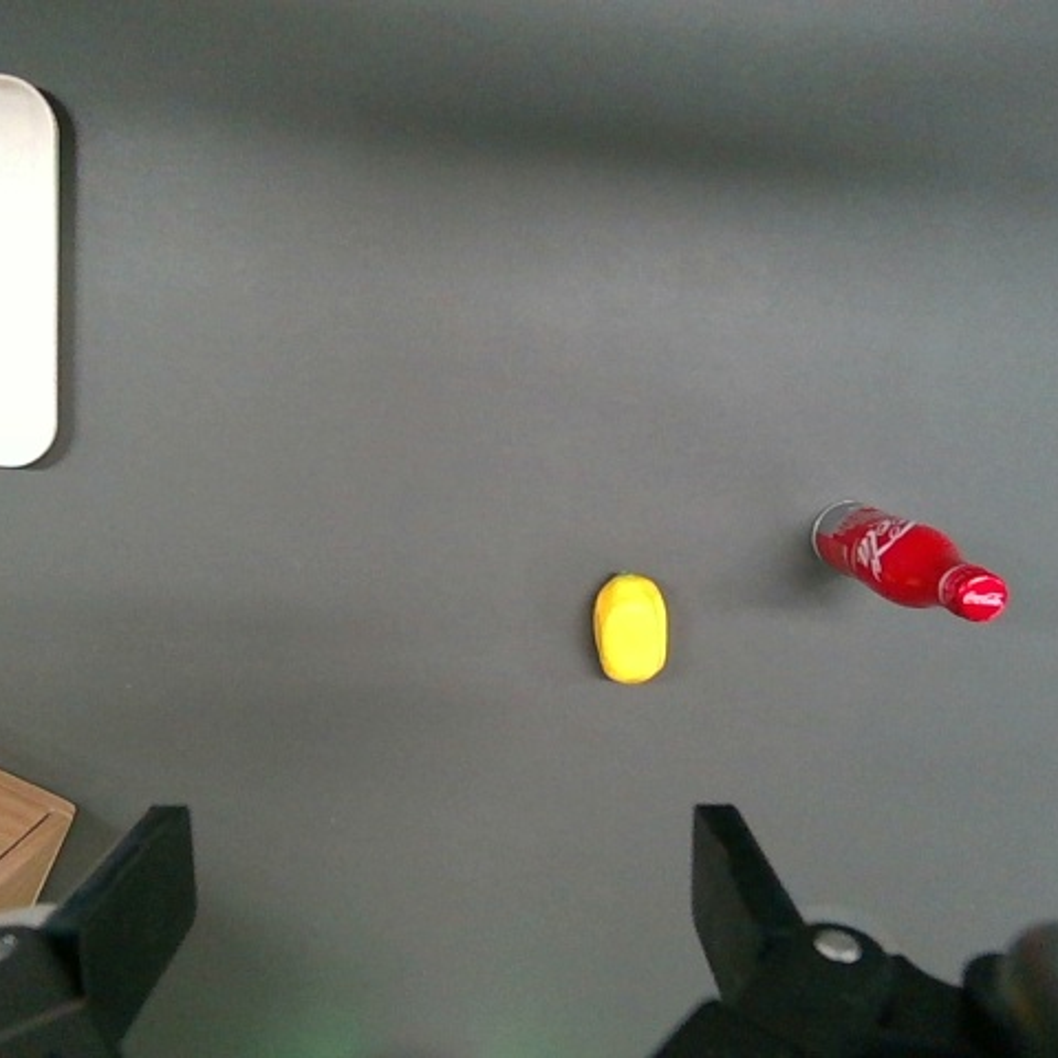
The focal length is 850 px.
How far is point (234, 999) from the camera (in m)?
0.686
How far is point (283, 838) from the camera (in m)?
0.661
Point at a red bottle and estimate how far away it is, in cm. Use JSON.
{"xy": [904, 560], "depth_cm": 49.2}
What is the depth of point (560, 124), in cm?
56.9
